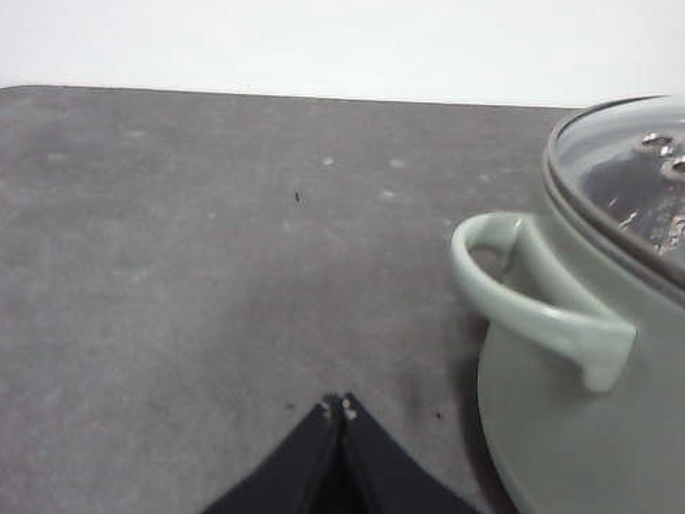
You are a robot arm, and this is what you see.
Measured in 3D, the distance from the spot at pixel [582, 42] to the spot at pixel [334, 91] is 12 inches.
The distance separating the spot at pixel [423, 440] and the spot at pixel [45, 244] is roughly 11 inches.
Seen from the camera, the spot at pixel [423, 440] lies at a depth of 12 inches.
